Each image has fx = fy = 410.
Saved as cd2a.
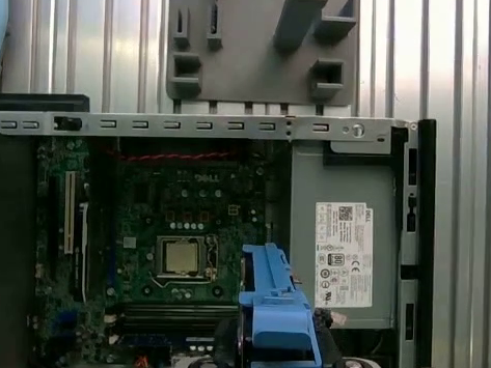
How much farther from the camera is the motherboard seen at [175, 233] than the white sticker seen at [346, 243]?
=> Estimated 135 mm.
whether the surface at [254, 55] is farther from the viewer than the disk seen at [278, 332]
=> Yes
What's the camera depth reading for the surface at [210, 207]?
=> The surface at [210, 207] sits about 441 mm away.
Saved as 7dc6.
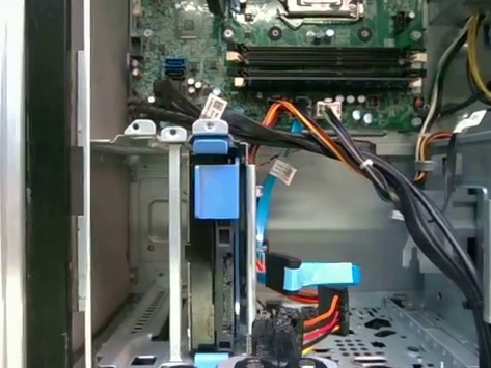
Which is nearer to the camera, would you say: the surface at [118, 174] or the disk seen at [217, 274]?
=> The disk seen at [217, 274].
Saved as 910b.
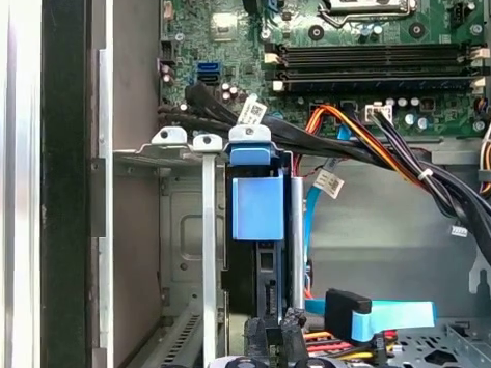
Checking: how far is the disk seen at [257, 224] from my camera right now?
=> Around 172 mm.
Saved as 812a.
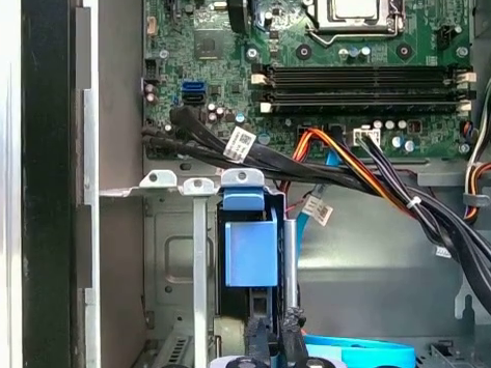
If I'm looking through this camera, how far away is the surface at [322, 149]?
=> It's 304 mm away.
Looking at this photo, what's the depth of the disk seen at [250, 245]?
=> Looks like 167 mm.
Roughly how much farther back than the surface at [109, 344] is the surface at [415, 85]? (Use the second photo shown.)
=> The surface at [415, 85] is 93 mm farther back.
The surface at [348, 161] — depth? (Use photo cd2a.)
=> It's about 299 mm away.
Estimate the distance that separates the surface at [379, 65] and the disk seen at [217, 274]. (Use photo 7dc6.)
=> Roughly 228 mm.
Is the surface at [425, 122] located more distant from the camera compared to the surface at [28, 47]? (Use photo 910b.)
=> No
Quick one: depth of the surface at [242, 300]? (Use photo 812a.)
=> It's about 172 mm away.
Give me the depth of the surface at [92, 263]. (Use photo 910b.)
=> The depth is 163 mm.
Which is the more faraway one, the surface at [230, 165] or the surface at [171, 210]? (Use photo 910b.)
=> I think the surface at [171, 210].
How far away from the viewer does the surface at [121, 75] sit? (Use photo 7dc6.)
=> The depth is 314 mm.
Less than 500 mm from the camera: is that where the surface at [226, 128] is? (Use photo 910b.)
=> Yes
